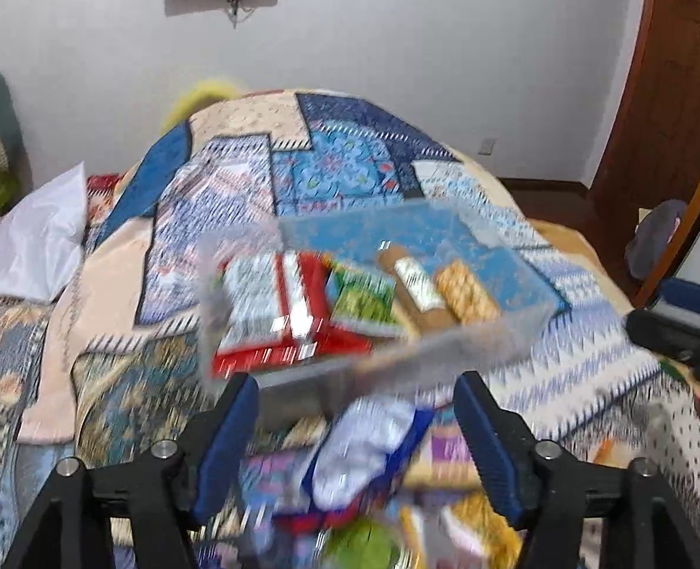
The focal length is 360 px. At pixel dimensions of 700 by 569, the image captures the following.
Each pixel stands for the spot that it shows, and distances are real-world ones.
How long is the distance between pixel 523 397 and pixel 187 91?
142.2cm

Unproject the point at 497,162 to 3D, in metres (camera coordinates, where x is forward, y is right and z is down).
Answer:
(1.711, 0.773, -0.644)

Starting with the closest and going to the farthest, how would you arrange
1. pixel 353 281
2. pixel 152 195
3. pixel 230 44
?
pixel 353 281, pixel 152 195, pixel 230 44

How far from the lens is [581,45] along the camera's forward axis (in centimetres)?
125.4

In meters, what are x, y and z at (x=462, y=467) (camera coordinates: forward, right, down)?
(0.199, 0.071, 0.116)

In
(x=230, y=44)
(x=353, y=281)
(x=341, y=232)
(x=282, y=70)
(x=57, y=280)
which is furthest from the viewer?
(x=282, y=70)

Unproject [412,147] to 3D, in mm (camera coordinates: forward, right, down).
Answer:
(601, 109, -244)

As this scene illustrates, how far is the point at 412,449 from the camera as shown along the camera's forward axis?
0.592 ft

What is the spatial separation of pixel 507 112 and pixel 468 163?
47.30 inches

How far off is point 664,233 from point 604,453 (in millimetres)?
1540

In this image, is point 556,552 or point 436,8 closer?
point 556,552

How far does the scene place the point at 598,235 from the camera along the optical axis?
1.624 m

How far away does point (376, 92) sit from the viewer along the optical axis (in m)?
1.334

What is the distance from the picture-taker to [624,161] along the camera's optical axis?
1522 mm

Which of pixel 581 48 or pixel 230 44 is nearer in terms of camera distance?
pixel 230 44

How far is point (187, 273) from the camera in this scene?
37.6 centimetres

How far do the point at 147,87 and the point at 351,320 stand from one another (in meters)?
1.381

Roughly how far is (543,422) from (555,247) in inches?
11.23

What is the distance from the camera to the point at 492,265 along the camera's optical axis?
0.385 meters

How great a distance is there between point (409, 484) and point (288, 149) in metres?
0.477

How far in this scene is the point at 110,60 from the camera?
0.927 meters

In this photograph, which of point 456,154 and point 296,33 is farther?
point 296,33

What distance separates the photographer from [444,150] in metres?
0.639
